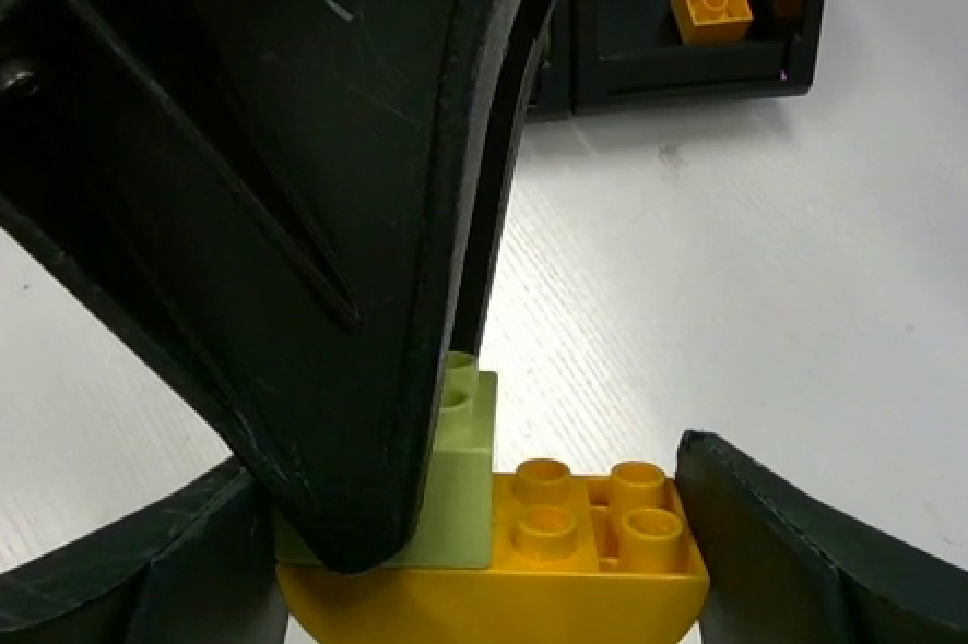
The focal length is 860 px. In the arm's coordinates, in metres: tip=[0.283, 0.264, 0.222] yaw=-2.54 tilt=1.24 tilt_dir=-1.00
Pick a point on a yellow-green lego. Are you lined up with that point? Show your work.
Yellow-green lego: pixel (451, 538)
Where the gripper would land, going straight down: (455, 577)
Gap right in the image ≈ -0.008 m
Gap up in the image ≈ -0.019 m, ignoring height (the point only appears above the landing spot because of the viewpoint)
Image right, in the arm's axes = (cos(yaw), sin(yaw)) = (cos(-2.54), sin(-2.54)) = (-0.824, -0.566)
Image up, in the arm's axes = (-sin(yaw), cos(yaw)) = (0.566, -0.824)
Move = gap right × image right + gap up × image up = -0.008 × (-0.824, -0.566) + (-0.019) × (0.566, -0.824) = (-0.004, 0.020) m
New position = tip + move = (0.283, 0.264) + (-0.004, 0.020) = (0.279, 0.284) m
Length of the move = √((-0.004)² + 0.020²) = 0.02040 m
Lined up (within 0.02 m)? 0.02040 ≥ 0.02, so no
